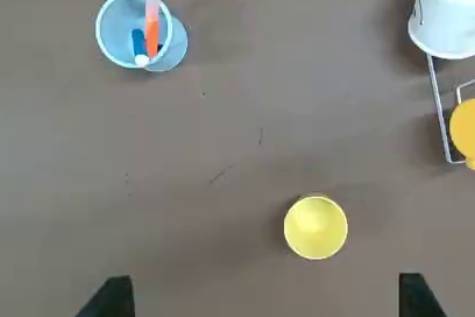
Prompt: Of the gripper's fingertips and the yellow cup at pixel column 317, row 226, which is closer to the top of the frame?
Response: The yellow cup at pixel column 317, row 226.

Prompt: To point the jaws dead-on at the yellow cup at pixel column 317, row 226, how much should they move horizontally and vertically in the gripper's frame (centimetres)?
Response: 3.6cm to the right, then 13.3cm down.

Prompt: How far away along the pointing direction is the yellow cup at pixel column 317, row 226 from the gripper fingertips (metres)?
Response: 0.412m.

